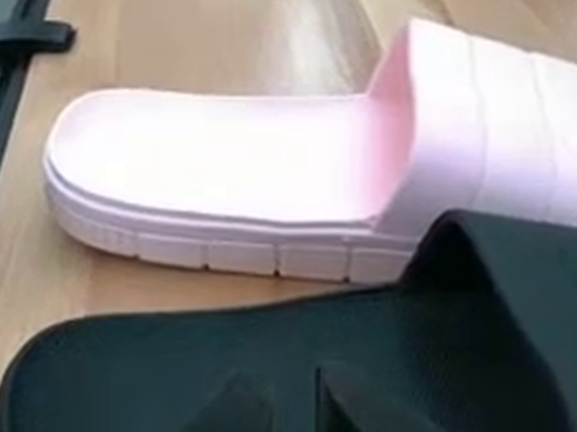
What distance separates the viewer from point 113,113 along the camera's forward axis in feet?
1.041

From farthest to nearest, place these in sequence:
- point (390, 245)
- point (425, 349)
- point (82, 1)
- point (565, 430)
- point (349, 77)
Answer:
1. point (82, 1)
2. point (349, 77)
3. point (390, 245)
4. point (425, 349)
5. point (565, 430)

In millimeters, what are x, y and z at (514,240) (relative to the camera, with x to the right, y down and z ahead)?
(55, 6, 208)

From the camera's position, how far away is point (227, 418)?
0.084m

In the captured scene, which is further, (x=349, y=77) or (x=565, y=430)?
(x=349, y=77)

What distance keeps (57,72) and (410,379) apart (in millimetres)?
275

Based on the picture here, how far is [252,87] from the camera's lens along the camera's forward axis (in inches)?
15.91

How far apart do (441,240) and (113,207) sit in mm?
116

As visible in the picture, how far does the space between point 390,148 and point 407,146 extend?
15 mm

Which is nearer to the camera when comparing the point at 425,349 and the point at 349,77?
the point at 425,349

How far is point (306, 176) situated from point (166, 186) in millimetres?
50

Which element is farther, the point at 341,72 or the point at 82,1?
the point at 82,1

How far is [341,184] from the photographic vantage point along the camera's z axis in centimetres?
29.2

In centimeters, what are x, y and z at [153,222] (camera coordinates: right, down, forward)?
(-4.8, 0.2, 28.5)

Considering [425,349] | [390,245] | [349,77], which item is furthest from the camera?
[349,77]

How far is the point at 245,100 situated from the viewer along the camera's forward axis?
1.107 ft

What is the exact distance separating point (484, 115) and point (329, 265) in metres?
0.072

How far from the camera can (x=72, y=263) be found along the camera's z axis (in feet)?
0.968

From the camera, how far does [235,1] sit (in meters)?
0.489

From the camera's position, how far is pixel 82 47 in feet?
1.440

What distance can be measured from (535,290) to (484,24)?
30.5 cm

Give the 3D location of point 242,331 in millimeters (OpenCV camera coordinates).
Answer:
(-14, 33, 233)

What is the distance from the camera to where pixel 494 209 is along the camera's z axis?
0.925ft
